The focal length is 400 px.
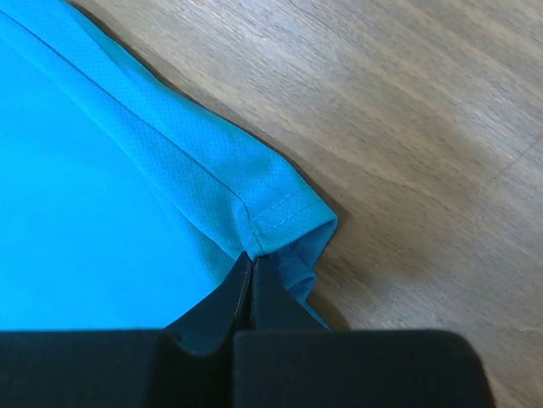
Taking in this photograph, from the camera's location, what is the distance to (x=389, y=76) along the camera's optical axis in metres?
0.136

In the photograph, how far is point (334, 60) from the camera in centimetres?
14.0

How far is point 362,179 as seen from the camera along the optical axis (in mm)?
147

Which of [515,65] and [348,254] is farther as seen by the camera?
[348,254]

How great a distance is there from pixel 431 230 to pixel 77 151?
15.2 cm

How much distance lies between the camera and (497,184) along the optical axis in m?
0.134

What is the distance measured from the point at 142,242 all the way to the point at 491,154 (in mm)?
144

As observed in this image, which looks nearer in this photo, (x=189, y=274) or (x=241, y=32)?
(x=241, y=32)

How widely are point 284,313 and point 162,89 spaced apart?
10.5 cm

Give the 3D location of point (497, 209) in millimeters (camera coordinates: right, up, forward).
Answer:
(77, -2, 135)

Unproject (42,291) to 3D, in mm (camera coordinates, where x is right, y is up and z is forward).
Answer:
(-120, -46, 207)

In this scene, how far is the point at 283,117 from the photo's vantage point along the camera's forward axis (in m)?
0.150

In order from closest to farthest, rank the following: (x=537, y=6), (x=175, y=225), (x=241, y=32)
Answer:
(x=537, y=6), (x=241, y=32), (x=175, y=225)

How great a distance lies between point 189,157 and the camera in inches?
6.13

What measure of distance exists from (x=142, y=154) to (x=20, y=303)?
0.406 ft

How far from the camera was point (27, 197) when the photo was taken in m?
0.193

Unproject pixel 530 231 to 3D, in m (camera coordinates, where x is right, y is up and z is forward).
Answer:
(0.087, -0.009, 0.134)

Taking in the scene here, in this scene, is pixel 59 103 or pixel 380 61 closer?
pixel 380 61

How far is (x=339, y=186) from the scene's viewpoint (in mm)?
150

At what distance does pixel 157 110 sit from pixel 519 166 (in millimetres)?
130

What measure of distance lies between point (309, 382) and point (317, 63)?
128mm

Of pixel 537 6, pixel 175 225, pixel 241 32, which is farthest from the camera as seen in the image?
pixel 175 225

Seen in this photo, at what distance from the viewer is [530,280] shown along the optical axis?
138 mm
